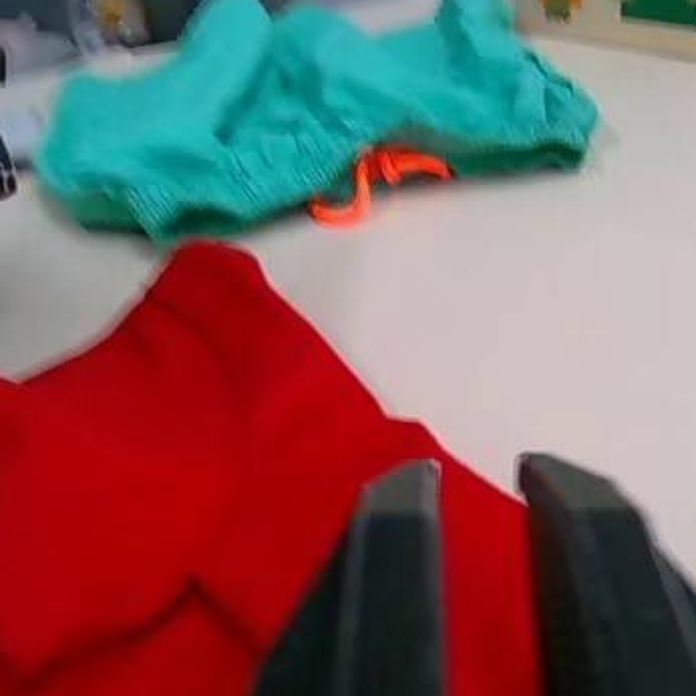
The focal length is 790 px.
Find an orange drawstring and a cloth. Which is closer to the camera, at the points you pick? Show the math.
Orange drawstring: at (391, 163), depth ≈ 37.3 cm
Cloth: at (288, 99), depth ≈ 46.7 cm
Depths: 37.3 < 46.7
Answer: orange drawstring
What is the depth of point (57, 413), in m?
0.210
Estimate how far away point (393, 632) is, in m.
0.064
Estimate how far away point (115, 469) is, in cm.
19.6
